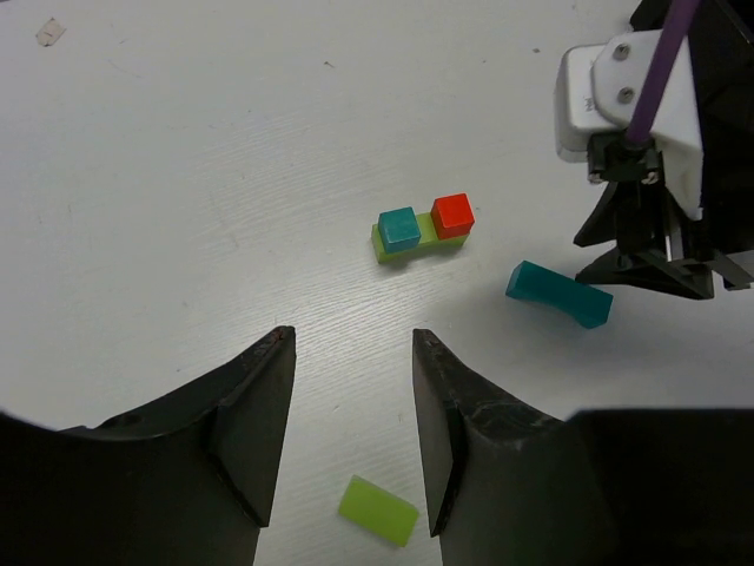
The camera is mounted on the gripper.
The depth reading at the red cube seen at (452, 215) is 0.347 metres.
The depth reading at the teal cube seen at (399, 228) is 0.341 metres.
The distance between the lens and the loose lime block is 0.314 metres.
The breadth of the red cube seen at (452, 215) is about 0.030 metres.
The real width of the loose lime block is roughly 0.028 metres.
